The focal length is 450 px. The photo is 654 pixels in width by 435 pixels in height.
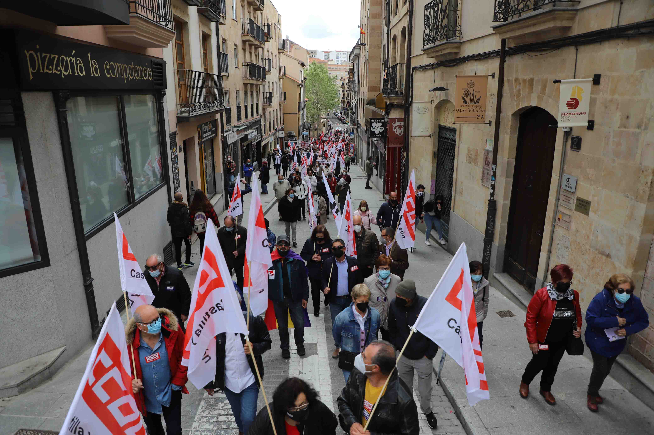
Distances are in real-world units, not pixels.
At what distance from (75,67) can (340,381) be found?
586cm

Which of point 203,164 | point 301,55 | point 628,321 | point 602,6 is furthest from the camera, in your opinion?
point 301,55

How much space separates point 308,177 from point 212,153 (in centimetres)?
480

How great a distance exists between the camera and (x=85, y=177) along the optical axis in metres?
7.32

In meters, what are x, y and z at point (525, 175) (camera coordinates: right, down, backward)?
(3.86, -0.82, -8.73)

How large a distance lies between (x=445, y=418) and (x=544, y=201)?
449cm

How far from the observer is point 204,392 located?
577 cm

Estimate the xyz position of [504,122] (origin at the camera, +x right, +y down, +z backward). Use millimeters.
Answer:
(3608, -1932, -9133)

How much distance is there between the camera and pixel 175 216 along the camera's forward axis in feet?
33.6

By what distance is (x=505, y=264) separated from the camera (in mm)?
9469

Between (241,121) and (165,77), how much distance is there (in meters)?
17.0

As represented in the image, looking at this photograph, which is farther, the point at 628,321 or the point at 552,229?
the point at 552,229

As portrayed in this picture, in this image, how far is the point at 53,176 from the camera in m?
6.15

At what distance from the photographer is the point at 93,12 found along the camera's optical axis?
220 inches

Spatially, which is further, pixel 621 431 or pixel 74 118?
pixel 74 118

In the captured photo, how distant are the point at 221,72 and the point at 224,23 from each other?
215 centimetres

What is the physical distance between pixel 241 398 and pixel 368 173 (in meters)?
22.2

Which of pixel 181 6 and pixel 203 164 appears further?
pixel 203 164

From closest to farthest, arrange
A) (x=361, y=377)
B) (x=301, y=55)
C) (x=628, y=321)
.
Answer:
1. (x=361, y=377)
2. (x=628, y=321)
3. (x=301, y=55)

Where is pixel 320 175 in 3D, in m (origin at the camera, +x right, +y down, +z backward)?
(-0.26, -1.80, -19.09)

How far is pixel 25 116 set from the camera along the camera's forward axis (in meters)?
5.60

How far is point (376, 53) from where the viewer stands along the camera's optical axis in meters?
30.7

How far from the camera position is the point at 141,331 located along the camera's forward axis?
4141 millimetres
